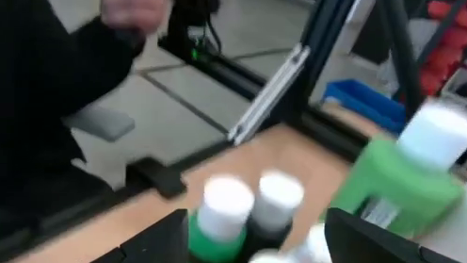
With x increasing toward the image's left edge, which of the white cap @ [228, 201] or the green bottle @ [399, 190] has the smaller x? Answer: the green bottle
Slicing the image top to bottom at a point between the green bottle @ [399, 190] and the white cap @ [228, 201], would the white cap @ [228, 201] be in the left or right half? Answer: left
